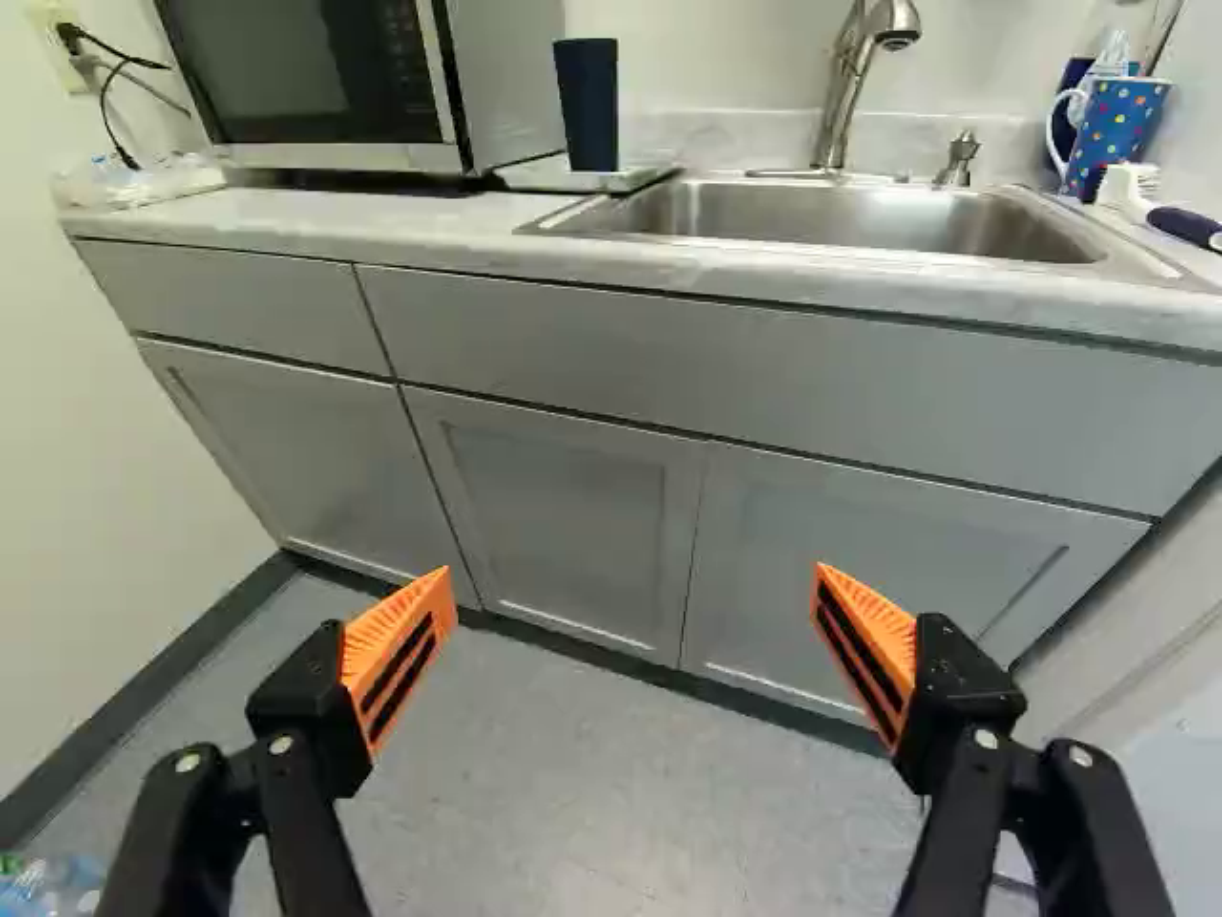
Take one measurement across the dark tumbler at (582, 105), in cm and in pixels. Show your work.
Actual span ~ 7.7 cm
Opposite edges: (562, 105), (617, 105)
Span in the image = 617 - 562 = 55 px
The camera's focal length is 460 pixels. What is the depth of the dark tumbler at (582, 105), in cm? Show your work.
Depth = focal length * actual span / span in the image = 460 * 7.7 / 55 = 64.4 cm
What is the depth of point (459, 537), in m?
0.885
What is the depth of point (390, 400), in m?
0.687
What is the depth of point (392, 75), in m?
0.592
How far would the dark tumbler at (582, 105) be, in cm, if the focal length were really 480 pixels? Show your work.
Depth = focal length * actual span / span in the image = 480 * 7.7 / 55 = 67.2 cm
